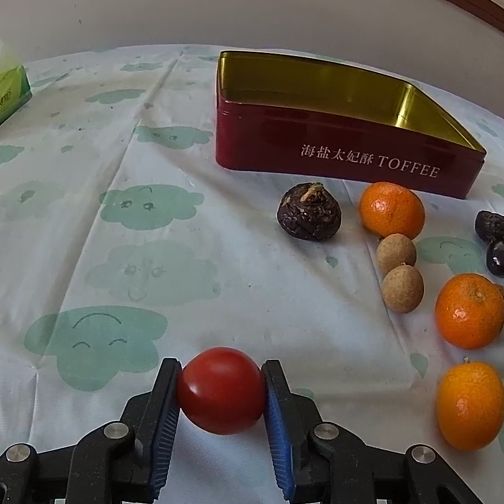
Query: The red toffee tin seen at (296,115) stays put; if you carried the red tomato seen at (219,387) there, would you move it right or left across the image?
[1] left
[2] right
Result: 2
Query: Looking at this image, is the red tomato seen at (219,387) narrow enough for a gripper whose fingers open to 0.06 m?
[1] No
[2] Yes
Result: 2
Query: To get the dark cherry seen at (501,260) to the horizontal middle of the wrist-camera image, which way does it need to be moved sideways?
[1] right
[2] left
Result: 2
